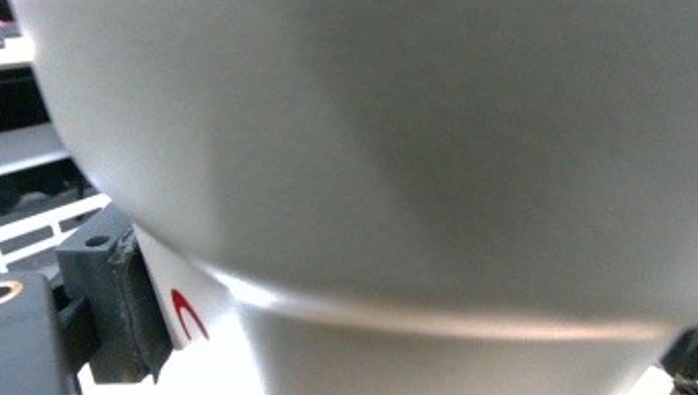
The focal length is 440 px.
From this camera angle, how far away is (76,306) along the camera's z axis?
0.078m

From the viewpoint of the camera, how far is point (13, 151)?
1.604m

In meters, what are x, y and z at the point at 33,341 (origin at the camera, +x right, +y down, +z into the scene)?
(-0.045, 0.020, 0.064)

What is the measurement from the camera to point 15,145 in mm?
1637

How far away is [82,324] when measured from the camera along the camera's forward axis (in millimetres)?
78

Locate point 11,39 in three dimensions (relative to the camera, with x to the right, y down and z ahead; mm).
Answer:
(-990, -464, 1314)

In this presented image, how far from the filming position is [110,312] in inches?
3.12

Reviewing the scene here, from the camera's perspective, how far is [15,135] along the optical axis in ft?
5.546

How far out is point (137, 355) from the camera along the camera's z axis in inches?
3.22

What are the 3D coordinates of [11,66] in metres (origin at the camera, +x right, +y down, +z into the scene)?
(-0.923, -0.360, 1.228)

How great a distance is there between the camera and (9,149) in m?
1.615

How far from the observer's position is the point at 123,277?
0.077 meters
